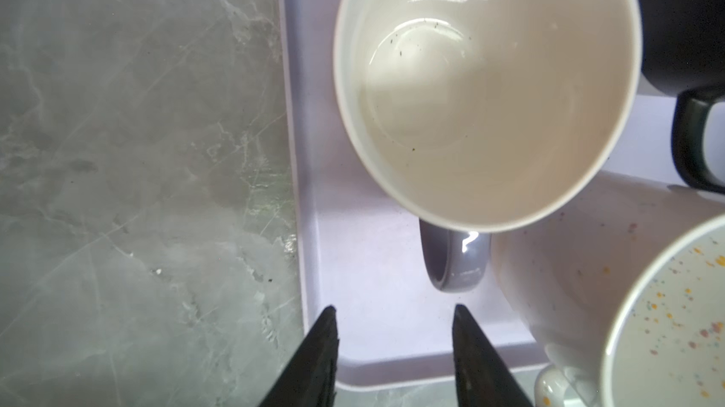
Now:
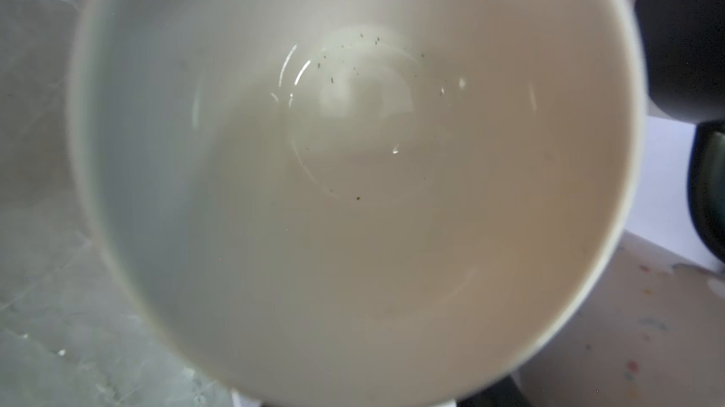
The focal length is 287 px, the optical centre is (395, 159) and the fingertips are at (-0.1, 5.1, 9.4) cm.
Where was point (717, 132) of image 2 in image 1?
[693, 98]
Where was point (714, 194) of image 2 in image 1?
[690, 143]
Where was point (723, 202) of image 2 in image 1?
[697, 147]
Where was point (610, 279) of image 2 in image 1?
[616, 191]
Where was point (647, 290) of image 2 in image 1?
[642, 192]
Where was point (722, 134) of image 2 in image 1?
[697, 100]
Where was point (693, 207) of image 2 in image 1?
[675, 153]
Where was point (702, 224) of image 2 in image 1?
[680, 164]
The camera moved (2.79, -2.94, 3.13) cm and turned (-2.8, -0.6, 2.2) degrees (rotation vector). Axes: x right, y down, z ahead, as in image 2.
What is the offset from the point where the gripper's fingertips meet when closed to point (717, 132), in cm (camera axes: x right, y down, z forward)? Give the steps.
Same point in image 1: (693, 98)
Lens distortion: small
Corrected for the turn = (693, 98) rotated by (2.8, 0.6, -2.2) degrees = (700, 71)
Disparity in y = 71 - 132 = -61 px
Pixels from centre = 71 - 159 = -88 px
Depth = (focal length * move down - pixels from centre * move ahead) / disparity = (287 * (-2.94) - (-88) * 3.13) / (-61) = (-843.78 - (-275.44)) / (-61) = -568.34 / (-61) = 9.3 cm
Right of the camera = (x - centre x) * depth / focal length = (717 - 395) * 9.3 / 287 = 10.4 cm
Down from the camera = (y - centre y) * depth / focal length = (132 - 159) * 9.3 / 287 = -0.9 cm
Offset = (right, down, depth) - fingertips = (10.4, -0.9, 9.3) - (-0.1, 5.1, 9.4) = (10.5, -6.0, -0.1) cm
Between the fingers? no
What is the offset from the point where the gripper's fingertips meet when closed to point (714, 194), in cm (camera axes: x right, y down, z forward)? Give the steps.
Same point in image 1: (690, 143)
Lens distortion: small
Corrected for the turn = (690, 143) rotated by (2.8, 0.6, -2.2) degrees = (697, 117)
Disparity in y = 117 - 194 = -77 px
Pixels from centre = 117 - 159 = -42 px
Depth = (focal length * move down - pixels from centre * move ahead) / disparity = (287 * (-2.94) - (-42) * 3.13) / (-77) = (-843.78 - (-131.46)) / (-77) = -712.32 / (-77) = 9.3 cm
Right of the camera = (x - centre x) * depth / focal length = (714 - 395) * 9.3 / 287 = 10.3 cm
Down from the camera = (y - centre y) * depth / focal length = (194 - 159) * 9.3 / 287 = 1.1 cm
Offset = (right, down, depth) - fingertips = (10.3, 1.1, 9.3) - (-0.1, 5.1, 9.4) = (10.4, -4.0, -0.1) cm
Between the fingers? no
